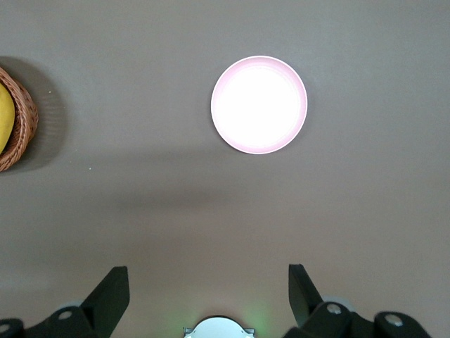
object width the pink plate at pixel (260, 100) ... 0.196 meters.
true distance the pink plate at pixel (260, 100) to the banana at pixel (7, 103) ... 0.523 meters.
